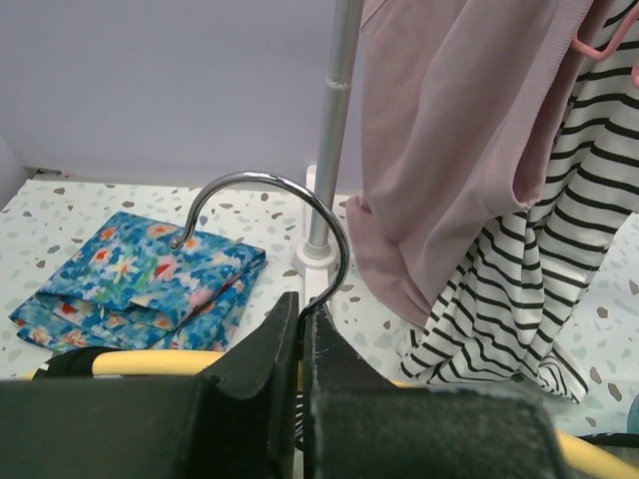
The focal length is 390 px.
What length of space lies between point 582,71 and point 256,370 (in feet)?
1.06

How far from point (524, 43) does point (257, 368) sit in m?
0.27

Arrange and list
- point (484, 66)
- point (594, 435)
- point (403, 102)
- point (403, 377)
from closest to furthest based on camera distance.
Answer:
1. point (594, 435)
2. point (403, 377)
3. point (484, 66)
4. point (403, 102)

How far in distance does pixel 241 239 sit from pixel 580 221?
41.2 centimetres

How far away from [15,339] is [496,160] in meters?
0.52

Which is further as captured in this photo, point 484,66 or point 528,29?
point 484,66

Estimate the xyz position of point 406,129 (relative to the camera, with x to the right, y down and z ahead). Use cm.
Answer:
(7.9, -11.1, 38.0)

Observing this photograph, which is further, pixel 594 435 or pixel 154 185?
pixel 154 185

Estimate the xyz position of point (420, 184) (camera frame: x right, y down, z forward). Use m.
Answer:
(0.091, -0.056, 0.372)

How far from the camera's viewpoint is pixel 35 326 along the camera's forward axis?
0.43m

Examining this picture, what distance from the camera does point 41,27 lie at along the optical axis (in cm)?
49.4

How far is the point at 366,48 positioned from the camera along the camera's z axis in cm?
37.9

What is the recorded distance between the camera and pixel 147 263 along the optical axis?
47.0 centimetres

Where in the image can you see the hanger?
(150, 361)

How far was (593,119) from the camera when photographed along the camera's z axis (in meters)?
0.29

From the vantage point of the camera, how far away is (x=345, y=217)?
2.001ft

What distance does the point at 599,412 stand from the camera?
0.108 ft

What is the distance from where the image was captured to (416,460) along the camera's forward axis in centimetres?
3.3
